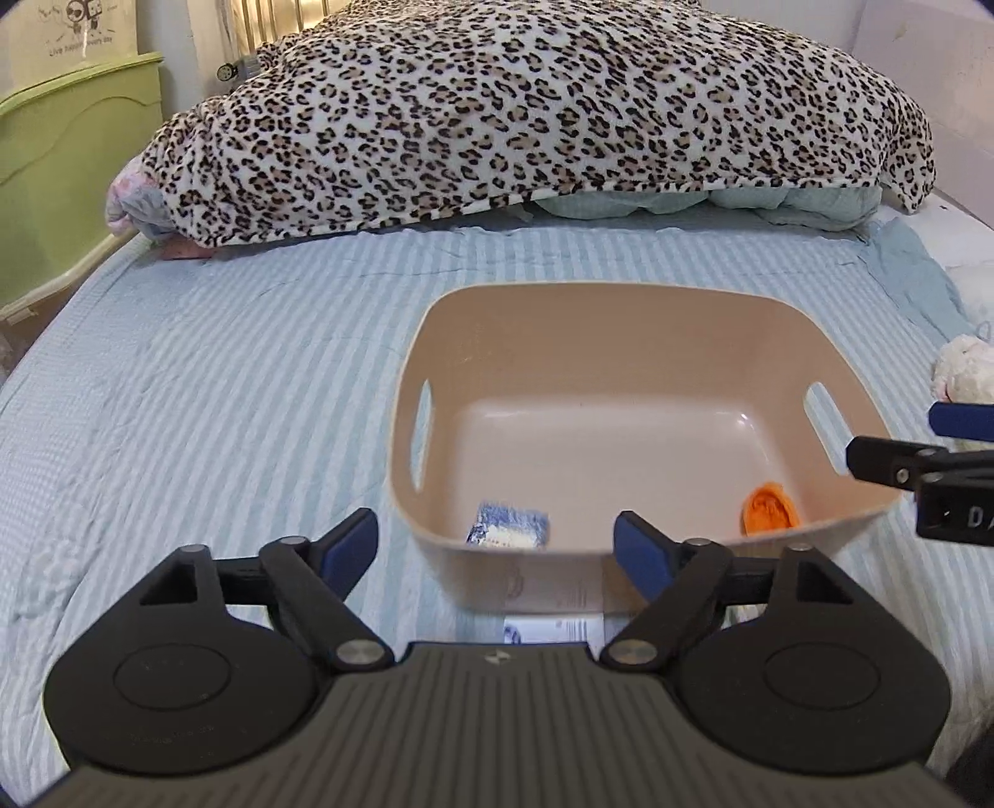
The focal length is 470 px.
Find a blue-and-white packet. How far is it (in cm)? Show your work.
Pixel: (510, 527)
Opposite edges: (474, 523), (548, 530)
Size in the image = sqrt((548 - 474)^2 + (530 - 523)^2) = 74 px
Real size: about 4.7 cm
Depth = focal length * real size / size in the image = 470 * 4.7 / 74 = 29.9 cm
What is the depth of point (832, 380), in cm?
27.2
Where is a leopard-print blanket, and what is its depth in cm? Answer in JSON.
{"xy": [528, 106], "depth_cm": 51.7}
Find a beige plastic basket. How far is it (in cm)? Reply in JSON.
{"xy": [597, 311], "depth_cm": 32.9}
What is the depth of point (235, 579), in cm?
8.3
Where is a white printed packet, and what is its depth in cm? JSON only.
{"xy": [553, 629], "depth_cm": 24.6}
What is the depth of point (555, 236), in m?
0.601
